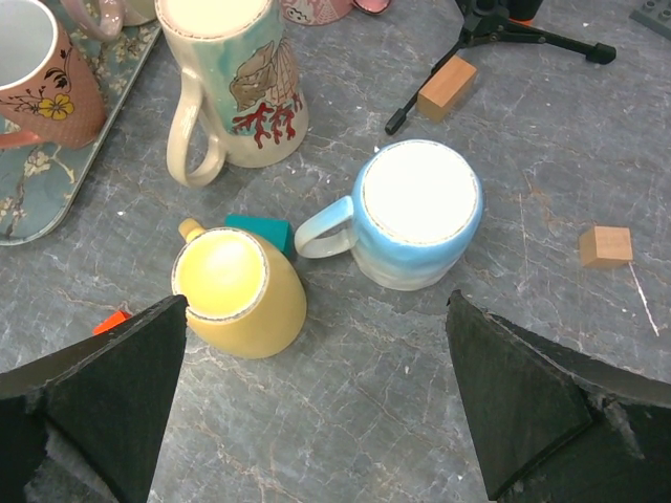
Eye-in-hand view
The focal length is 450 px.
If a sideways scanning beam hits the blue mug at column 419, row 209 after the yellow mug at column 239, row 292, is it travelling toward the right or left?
Right.
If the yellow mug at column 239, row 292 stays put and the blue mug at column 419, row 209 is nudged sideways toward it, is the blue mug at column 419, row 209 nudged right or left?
Left.
